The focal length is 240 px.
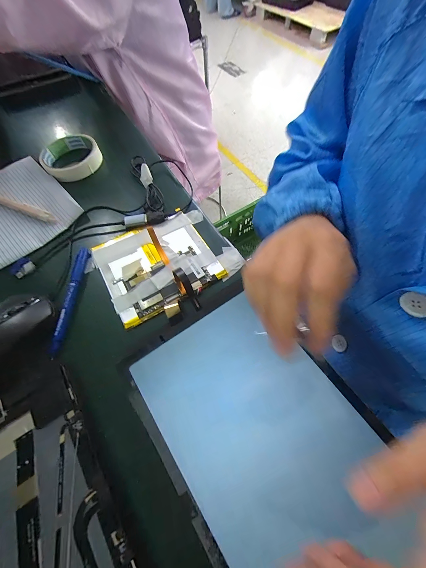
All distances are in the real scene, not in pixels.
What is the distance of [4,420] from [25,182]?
0.324 metres

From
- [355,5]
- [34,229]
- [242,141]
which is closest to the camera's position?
[355,5]

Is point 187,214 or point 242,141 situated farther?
point 242,141

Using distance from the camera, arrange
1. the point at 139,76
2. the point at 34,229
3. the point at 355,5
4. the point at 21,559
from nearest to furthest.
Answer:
the point at 21,559 → the point at 355,5 → the point at 34,229 → the point at 139,76

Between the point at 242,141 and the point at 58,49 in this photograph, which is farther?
the point at 242,141

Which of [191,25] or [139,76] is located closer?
[139,76]

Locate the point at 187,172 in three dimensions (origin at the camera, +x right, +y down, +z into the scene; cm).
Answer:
(-8.2, -36.0, 76.8)

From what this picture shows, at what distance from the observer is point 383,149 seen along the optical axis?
17.2 cm

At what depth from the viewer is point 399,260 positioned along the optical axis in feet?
0.586

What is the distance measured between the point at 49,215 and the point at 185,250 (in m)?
0.202

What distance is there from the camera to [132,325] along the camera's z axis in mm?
258

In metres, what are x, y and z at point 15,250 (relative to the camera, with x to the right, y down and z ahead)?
(-0.258, -0.044, 0.312)

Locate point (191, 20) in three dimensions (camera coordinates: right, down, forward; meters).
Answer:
(-0.083, -1.018, 0.922)

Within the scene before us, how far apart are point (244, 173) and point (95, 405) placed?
147.6 centimetres

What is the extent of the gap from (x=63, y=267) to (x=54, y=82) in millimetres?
449

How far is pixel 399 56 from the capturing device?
157 millimetres

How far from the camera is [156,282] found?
27.7 centimetres

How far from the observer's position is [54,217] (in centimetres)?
33.1

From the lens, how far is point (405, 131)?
0.160 metres

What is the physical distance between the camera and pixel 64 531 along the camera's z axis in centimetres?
17.6

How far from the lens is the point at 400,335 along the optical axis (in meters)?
0.187

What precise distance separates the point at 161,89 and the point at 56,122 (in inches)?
10.29
